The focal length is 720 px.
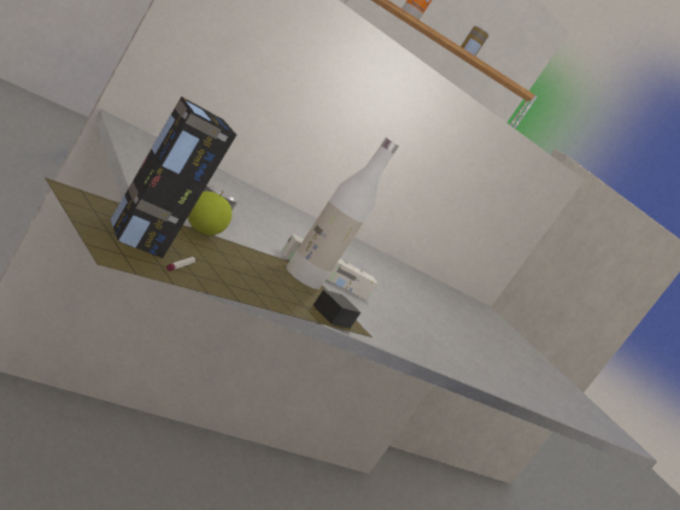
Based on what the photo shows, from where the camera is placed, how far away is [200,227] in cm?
118.7

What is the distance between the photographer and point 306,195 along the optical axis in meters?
1.91

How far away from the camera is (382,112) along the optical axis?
1879mm

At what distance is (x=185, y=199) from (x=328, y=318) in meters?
0.35

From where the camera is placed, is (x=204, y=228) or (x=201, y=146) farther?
(x=204, y=228)

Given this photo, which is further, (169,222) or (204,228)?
(204,228)

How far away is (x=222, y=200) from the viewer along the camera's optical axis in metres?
1.20

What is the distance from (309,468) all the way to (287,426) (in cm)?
16.2

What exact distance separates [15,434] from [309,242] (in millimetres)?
879

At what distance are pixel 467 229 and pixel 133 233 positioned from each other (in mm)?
1375

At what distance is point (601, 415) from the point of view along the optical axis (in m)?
1.85

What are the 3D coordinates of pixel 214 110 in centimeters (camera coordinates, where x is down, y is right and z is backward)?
(-34.6, -30.2, -170.0)

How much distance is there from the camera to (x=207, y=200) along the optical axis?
1.18 m

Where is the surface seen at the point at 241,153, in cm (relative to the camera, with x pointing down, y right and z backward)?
(-25.3, -24.6, -177.8)

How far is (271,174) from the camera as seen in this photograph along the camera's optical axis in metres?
1.84

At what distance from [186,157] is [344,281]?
57.4 centimetres

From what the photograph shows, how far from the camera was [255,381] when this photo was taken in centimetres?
212.5

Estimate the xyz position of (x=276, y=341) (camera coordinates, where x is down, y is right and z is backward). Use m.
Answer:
(0.253, -0.186, -2.089)

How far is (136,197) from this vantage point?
966mm

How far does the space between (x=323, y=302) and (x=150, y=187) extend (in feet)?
1.27
